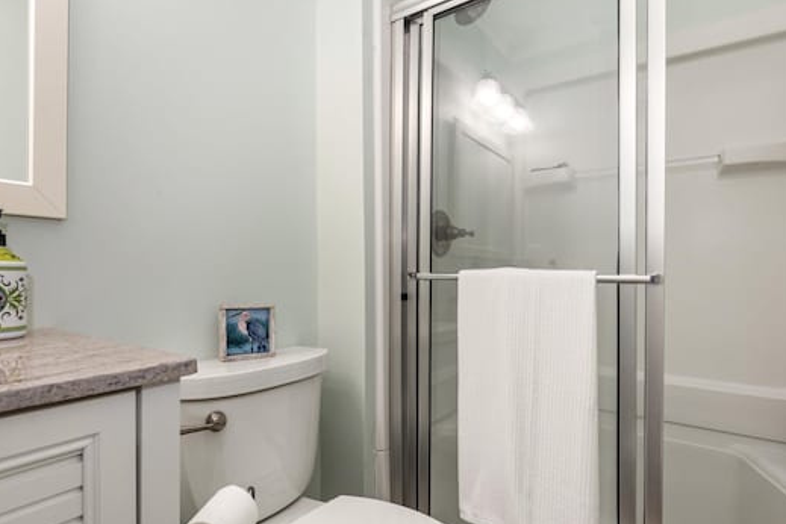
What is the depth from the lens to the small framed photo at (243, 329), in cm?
107.4
